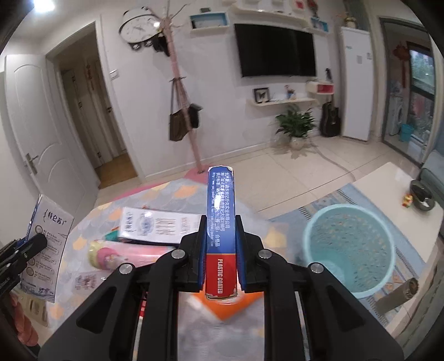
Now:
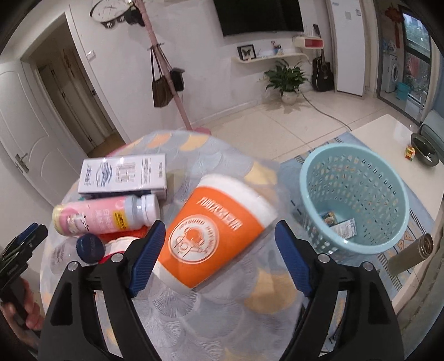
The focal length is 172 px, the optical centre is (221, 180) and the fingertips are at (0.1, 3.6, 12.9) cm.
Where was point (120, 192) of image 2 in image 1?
[160, 243]
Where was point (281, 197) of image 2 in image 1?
[289, 256]
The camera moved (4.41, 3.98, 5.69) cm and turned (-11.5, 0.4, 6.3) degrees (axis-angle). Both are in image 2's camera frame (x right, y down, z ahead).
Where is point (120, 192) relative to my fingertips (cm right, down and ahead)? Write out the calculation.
Match in image 1: (160, 243)
Lens distortion: too large to triangulate
Depth ≈ 18.8 cm
Right of the camera ≈ -12.8 cm
Down from the camera ≈ 1.5 cm
From the fingertips = (right, down, depth) - fingertips = (-12.8, 1.5, 18.8) - (0.1, 3.6, 12.9) = (-12.9, -2.1, 5.9) cm
Between the fingers? no
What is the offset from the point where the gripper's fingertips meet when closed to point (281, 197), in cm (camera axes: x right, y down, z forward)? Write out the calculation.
Match in image 1: (289, 256)
Lens distortion: too large to triangulate
Depth ≈ 19.9 cm
Right of the camera ≈ 7.2 cm
Down from the camera ≈ 2.0 cm
From the fingertips = (right, down, depth) - fingertips = (7.2, 2.0, 19.9) - (0.1, 3.6, 12.9) = (7.1, -1.6, 7.0) cm
Between the fingers? no
